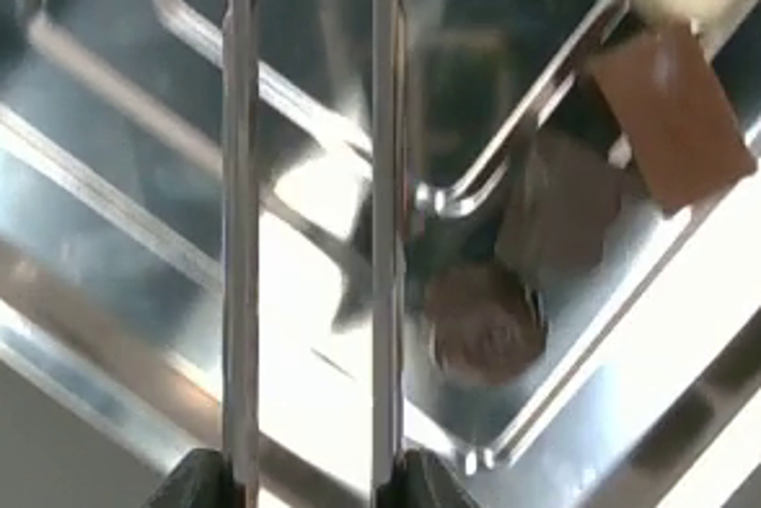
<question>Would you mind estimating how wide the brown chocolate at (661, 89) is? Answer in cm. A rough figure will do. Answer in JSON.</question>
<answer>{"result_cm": 2}</answer>
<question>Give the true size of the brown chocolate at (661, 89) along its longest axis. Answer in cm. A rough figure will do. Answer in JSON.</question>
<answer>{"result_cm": 4}</answer>
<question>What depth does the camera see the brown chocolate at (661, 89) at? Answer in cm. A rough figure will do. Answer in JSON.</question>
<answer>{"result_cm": 20}</answer>
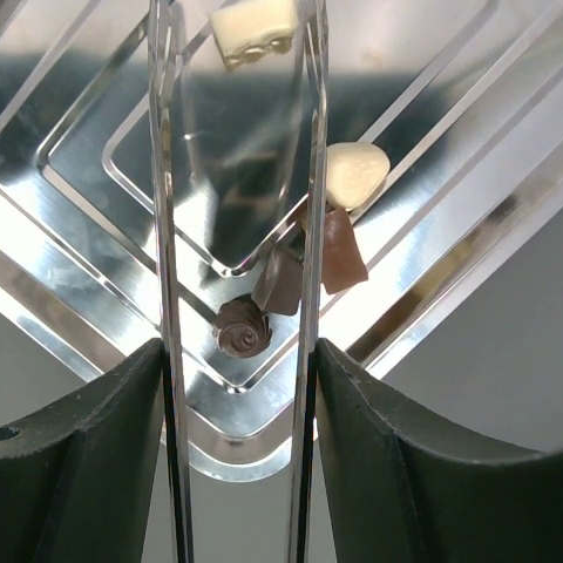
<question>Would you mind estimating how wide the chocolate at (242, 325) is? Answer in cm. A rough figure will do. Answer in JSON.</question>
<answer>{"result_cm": 3}</answer>
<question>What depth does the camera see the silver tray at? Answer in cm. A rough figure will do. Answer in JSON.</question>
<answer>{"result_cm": 21}</answer>
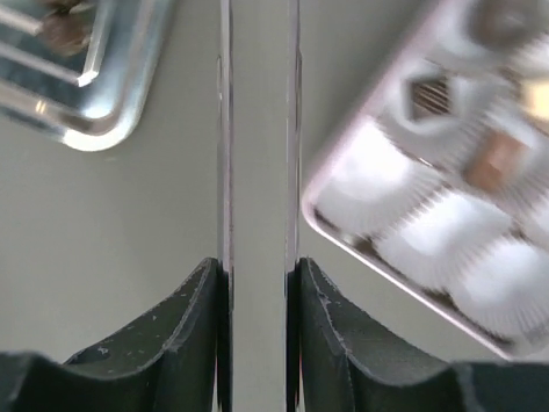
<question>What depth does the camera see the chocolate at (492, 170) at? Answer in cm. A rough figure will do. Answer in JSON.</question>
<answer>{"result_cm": 28}</answer>
